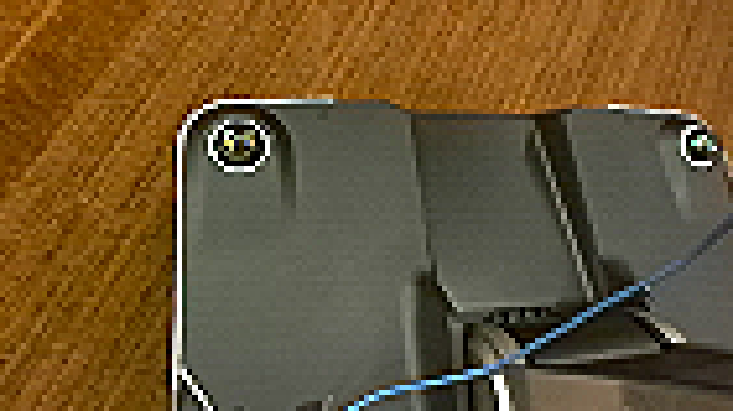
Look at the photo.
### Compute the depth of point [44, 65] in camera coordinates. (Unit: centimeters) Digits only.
71.4

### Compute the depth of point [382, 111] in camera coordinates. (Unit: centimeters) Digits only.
49.3

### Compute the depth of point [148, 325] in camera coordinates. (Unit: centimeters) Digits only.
66.2

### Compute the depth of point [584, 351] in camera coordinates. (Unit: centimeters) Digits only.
34.9

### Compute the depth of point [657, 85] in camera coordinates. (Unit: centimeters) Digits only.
97.5

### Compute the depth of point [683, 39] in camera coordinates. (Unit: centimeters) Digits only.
102.2

